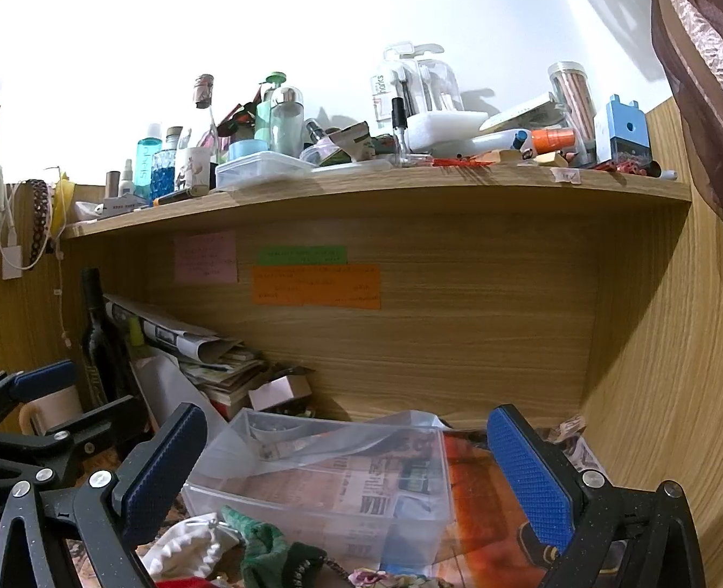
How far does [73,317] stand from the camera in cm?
38.2

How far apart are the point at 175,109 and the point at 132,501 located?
27.55 inches

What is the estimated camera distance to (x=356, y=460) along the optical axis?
0.41m

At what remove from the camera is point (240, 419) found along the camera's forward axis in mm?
377

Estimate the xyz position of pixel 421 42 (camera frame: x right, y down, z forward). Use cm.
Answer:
(8.7, -35.0, 36.0)

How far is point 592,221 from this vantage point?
36.8 cm

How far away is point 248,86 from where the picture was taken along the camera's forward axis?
473 mm

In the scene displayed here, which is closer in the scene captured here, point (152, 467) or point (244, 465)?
point (152, 467)

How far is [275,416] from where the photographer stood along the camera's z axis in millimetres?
389

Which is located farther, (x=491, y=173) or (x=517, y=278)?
(x=517, y=278)

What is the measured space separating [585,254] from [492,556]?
386 mm

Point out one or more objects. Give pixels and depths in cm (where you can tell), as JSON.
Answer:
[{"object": "clear rectangular plastic bin", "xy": [356, 530]}, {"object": "worktop", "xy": [491, 503], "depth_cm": 30.8}]

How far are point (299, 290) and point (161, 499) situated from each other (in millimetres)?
439

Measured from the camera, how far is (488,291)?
427 mm

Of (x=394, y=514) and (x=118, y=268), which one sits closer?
(x=394, y=514)

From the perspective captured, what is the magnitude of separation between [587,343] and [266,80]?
592 millimetres

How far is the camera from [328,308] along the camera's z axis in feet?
1.60

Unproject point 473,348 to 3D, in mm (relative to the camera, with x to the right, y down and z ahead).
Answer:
(157, 74, 443)
